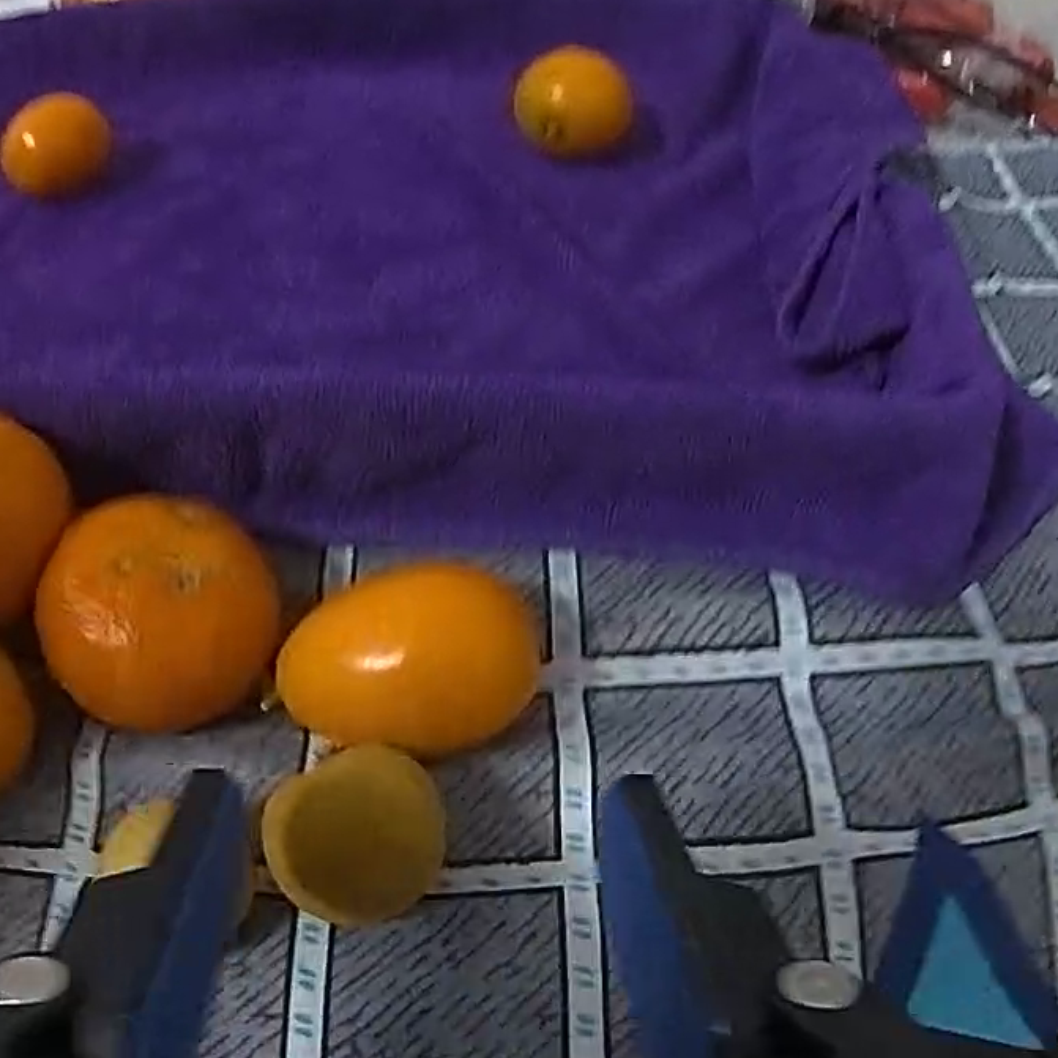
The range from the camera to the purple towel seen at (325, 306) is twenty-three centimetres.
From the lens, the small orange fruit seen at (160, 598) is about fifteen centimetres away.
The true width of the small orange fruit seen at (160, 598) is four centimetres.
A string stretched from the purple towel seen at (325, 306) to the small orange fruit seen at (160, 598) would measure ten centimetres.
